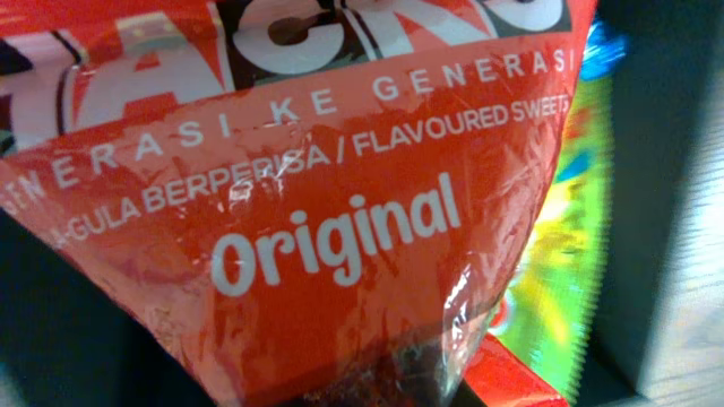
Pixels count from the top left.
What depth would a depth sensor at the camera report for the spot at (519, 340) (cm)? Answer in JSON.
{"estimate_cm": 14.6}
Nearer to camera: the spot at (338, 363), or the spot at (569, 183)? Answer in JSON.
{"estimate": "spot at (338, 363)"}
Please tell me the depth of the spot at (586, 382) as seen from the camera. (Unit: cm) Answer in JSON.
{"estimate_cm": 14.4}
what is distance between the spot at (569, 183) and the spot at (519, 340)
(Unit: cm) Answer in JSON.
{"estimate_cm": 6.6}
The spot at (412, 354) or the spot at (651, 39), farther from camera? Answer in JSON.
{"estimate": "spot at (651, 39)"}
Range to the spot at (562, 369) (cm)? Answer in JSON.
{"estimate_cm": 13.9}
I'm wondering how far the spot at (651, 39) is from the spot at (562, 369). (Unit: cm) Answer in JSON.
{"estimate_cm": 11.9}
